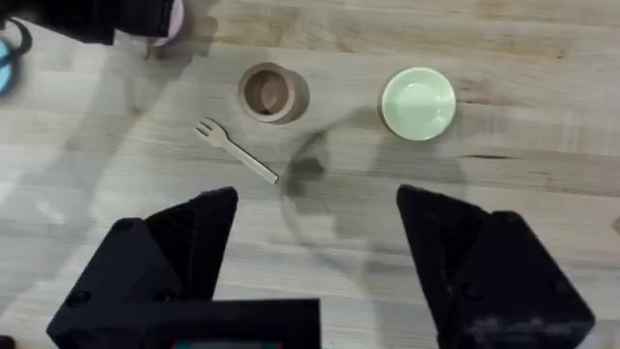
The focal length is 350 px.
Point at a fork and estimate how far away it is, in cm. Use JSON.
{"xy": [235, 151], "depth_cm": 41.2}
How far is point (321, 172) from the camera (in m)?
0.41
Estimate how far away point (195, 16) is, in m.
0.40
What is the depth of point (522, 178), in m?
0.40
